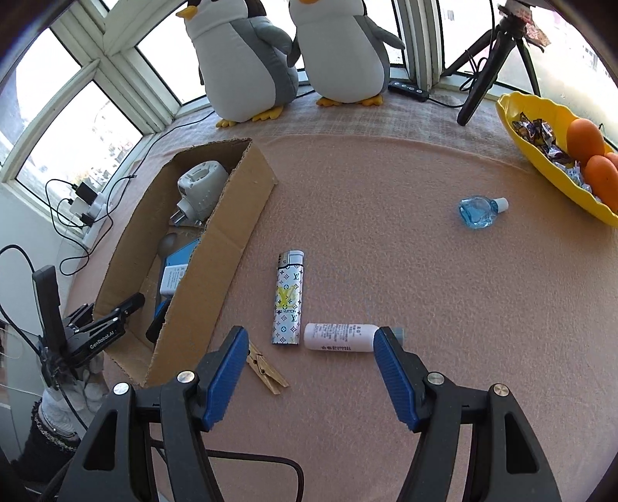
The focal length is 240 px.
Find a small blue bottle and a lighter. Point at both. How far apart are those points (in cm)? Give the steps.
Small blue bottle: pixel (479, 211), depth ≈ 16.4 cm
Lighter: pixel (288, 297), depth ≈ 19.4 cm
Difference in the image plane ≈ 17.8 cm
Depth difference = 19.4 − 16.4 = 3.0 cm
Distance = √(difference in the image plane² + depth difference²) = √(17.8² + 3.0²) = 18.1 cm
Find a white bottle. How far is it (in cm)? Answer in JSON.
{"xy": [320, 337], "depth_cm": 16.4}
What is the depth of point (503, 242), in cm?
16.1
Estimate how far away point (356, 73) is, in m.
0.240
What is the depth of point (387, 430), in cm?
13.9
